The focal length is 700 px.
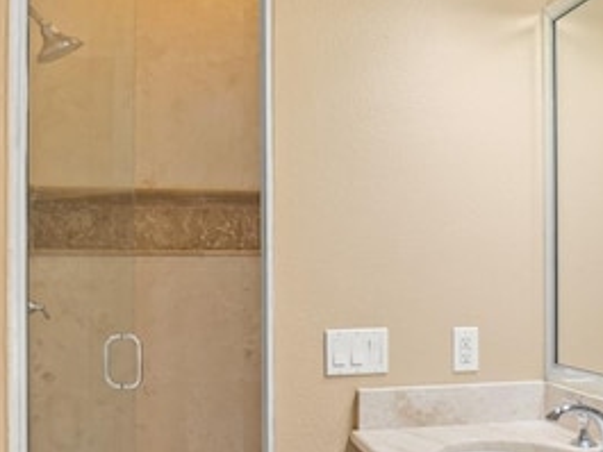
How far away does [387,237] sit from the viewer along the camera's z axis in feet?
6.17

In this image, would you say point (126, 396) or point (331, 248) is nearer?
point (331, 248)

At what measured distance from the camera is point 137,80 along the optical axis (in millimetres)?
2598

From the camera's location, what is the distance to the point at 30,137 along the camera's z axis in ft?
6.18

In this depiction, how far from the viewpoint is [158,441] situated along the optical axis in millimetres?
2518

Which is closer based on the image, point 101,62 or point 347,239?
point 347,239

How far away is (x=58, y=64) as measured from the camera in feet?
6.70

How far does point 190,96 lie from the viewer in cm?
262

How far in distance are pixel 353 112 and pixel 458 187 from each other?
354mm

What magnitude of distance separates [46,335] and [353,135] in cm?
106

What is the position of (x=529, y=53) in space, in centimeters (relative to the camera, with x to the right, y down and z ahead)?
(65, -49, 199)

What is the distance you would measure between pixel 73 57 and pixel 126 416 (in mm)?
1188

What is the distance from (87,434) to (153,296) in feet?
1.81

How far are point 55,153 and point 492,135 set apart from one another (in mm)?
1237

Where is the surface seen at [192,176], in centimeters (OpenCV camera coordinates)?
(-39, -17, 260)

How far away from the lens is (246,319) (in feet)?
8.45

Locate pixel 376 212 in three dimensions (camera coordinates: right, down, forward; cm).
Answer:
(21, -3, 188)

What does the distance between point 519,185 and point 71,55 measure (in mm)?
1341

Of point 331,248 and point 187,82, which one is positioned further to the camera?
point 187,82

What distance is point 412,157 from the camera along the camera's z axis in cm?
190

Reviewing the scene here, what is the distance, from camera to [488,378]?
1.89 meters
